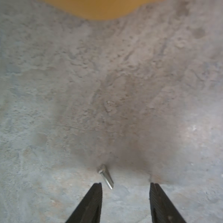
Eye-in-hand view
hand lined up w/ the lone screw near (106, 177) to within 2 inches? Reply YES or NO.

YES.

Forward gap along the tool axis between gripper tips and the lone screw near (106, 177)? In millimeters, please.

Something like 11 millimeters.

